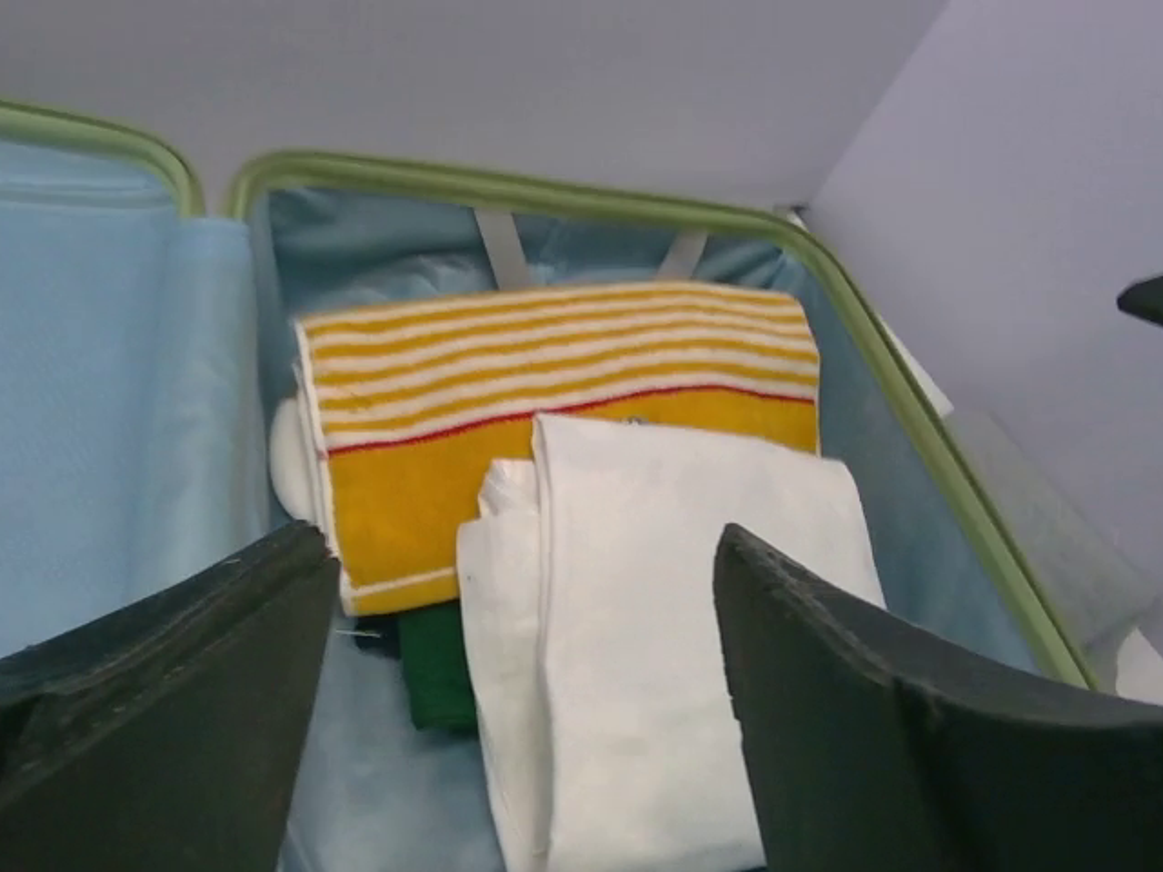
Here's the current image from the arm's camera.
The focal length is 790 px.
Please check if the green cloth's width goes beyond 7.1 cm.

No.

Tell me how far into the scene the green cloth sits, measured from the camera. (in cm)

36.7 cm.

What's the real length of the green cloth, longest dimension? (in cm)

5.8 cm.

What distance separates the green cloth at (442, 703) from the towel at (607, 731)? (in cm)

7.9 cm.

